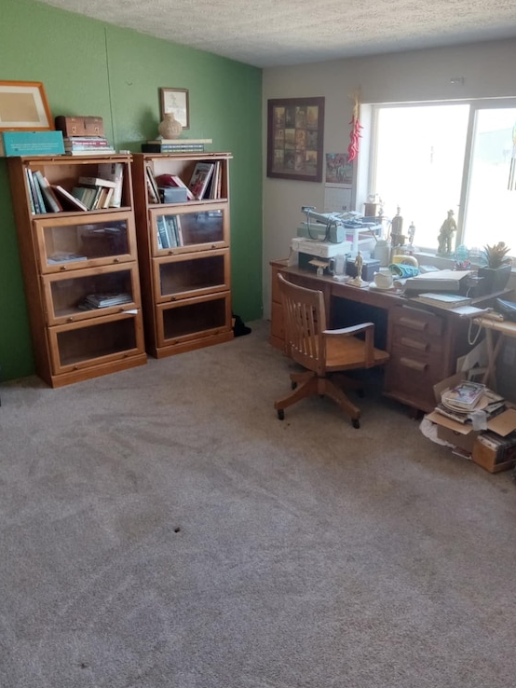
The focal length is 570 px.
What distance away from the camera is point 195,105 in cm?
443

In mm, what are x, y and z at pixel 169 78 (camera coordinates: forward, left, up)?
(4236, 664, 1978)

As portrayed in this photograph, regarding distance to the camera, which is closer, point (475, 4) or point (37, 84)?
point (475, 4)

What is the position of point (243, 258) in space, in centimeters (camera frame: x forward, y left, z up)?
(508, 13, 76)

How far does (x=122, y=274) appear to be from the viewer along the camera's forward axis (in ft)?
13.4

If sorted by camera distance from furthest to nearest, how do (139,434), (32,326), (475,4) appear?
(32,326)
(139,434)
(475,4)

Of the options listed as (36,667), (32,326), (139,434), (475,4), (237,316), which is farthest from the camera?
(237,316)

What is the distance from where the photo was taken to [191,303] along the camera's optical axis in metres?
4.46

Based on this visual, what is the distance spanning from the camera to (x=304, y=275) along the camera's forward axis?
12.9 ft

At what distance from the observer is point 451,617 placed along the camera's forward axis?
2022mm

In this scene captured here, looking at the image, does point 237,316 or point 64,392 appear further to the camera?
point 237,316

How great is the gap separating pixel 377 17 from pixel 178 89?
5.71 feet

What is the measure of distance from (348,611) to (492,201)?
8.68ft

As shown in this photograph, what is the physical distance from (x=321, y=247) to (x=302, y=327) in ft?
2.58

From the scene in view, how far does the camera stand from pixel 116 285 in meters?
4.12

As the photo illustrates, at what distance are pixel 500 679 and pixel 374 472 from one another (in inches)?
46.3

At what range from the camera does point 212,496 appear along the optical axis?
8.85ft

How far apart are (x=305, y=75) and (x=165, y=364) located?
2.47m

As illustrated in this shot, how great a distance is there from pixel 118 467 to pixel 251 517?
79 cm

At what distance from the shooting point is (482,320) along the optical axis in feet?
10.2

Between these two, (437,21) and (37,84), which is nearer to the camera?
(437,21)

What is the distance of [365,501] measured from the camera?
2.66m

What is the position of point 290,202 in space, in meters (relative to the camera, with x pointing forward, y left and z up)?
(4.83, -0.27, 1.19)
